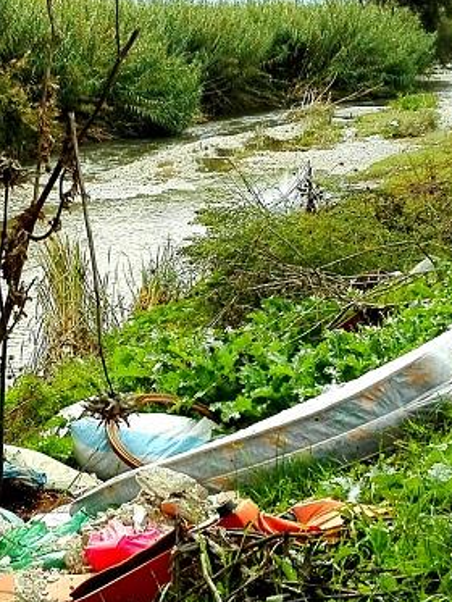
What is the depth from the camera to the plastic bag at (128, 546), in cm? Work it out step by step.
Edges: (83, 562), (165, 531)
True span across the view: about 27.7 cm
Span in the image = sqrt((165 - 83)^2 + (562 - 531)^2) = 88 px
Focal length: about 1020 px
Distance = focal length * true span / span in the image = 1020 * 27.7 / 88 = 321.1 cm
